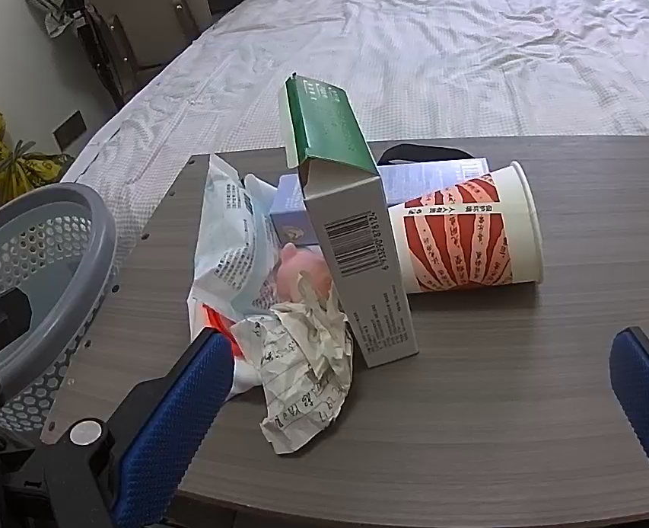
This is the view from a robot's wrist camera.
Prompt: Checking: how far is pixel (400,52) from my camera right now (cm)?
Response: approx. 76.5 cm

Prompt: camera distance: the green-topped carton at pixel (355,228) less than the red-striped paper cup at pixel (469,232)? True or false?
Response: true

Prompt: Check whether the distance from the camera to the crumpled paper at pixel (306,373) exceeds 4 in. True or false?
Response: true

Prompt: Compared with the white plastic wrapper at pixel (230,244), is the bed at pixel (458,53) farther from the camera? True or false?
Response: true

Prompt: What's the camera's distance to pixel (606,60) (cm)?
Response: approx. 62.6 cm

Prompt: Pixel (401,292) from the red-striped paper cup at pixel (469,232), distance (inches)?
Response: approx. 2.0 in

